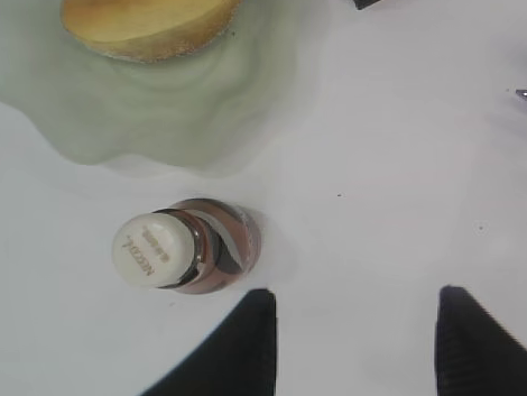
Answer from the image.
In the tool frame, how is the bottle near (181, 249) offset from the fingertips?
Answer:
7.6 cm left, 4.2 cm down, 11.5 cm forward.
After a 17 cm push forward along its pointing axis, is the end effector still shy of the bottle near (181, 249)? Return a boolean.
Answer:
False
